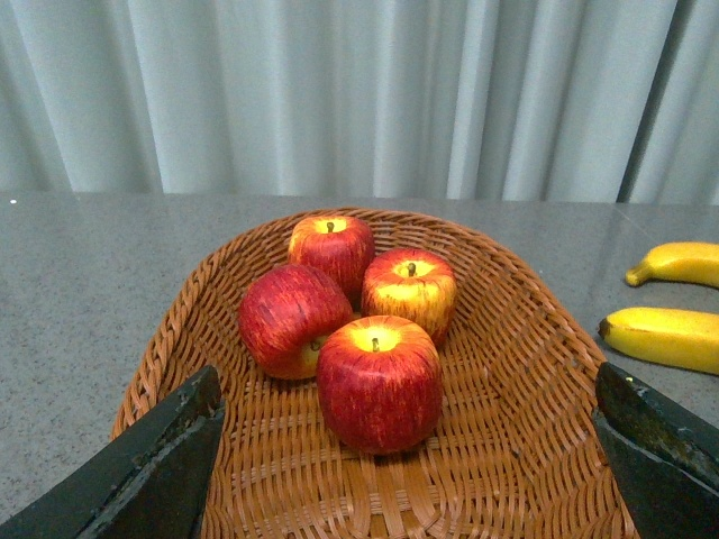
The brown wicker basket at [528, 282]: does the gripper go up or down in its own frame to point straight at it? down
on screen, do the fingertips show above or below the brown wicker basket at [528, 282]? Below.
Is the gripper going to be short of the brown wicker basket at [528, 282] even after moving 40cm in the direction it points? No.
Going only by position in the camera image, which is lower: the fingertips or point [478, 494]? Point [478, 494].
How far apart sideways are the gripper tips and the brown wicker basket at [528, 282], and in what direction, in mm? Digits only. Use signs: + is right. +105
